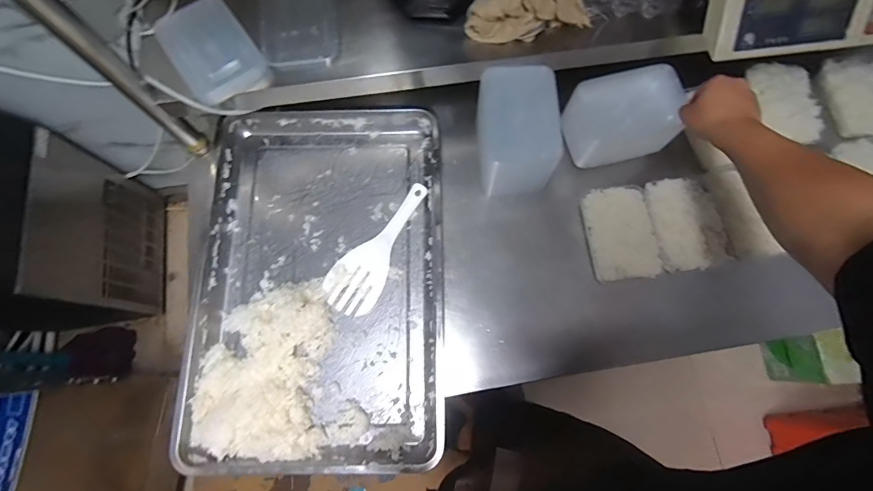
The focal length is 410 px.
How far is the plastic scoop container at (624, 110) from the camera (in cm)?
67.6
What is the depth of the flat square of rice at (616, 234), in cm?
68.6
